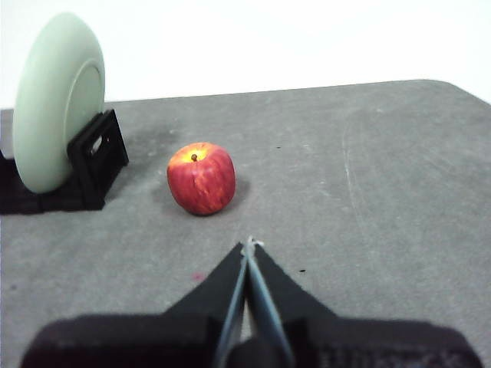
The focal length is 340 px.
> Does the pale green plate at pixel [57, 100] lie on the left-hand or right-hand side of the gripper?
Left, I think.
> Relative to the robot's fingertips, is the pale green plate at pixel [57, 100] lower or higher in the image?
In the image, the pale green plate at pixel [57, 100] appears higher than the robot's fingertips.
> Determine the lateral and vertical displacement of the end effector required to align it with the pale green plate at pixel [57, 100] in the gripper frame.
Move the gripper 7.1 in left and 1.1 in up.
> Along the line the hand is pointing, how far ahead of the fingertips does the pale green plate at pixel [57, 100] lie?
8.8 in in the pointing direction.
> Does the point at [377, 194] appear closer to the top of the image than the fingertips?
Yes.
